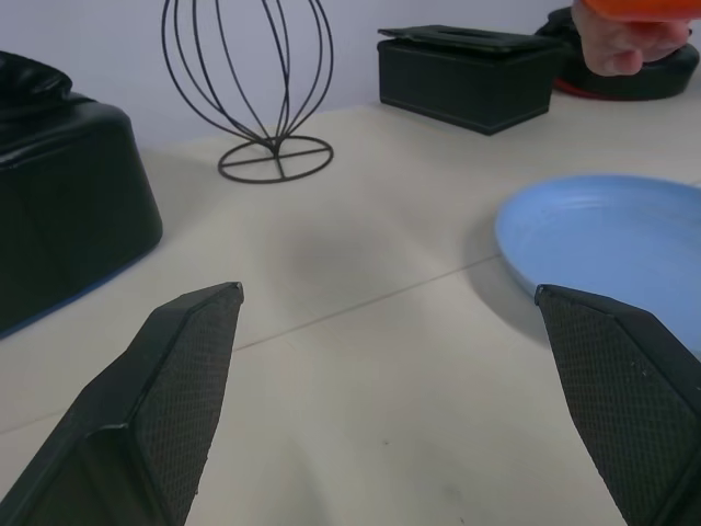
How distant is the point at (469,488) from the point at (483,319)? Measure in millimeters. Number only. Answer: 105
What is the distance between the camera and the point at (76,206)? Measure in millimeters. Number only. Answer: 285
240mm — is the point at (295,161) closer than that to the camera? Write 1 for yes and 0 for no. Answer: 0
camera to the point at (288,316) distance pls
Measure in millimeters. Number only. Answer: 273
